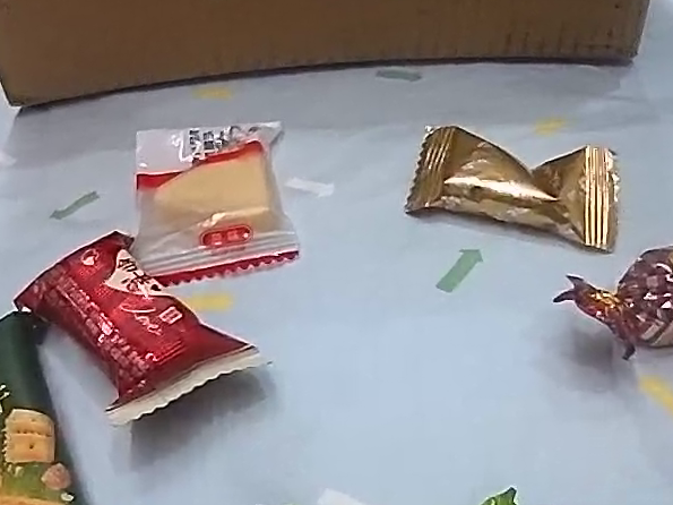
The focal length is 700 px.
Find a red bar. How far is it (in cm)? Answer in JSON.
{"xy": [134, 319], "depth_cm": 13.9}
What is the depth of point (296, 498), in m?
0.134
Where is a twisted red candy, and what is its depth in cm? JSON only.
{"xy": [671, 297], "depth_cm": 14.7}
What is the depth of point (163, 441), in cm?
14.1
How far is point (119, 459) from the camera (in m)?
0.138
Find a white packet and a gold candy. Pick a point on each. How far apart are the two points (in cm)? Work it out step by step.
White packet: at (213, 195), depth ~ 17.5 cm
Gold candy: at (507, 183), depth ~ 17.5 cm
Offset in the image plane ~ 7.7 cm
Depth offset = 17.5 - 17.5 = 0.0 cm
Distance = sqrt(offset in the image plane**2 + depth offset**2) = sqrt(7.7**2 + 0.0**2) = 7.7 cm
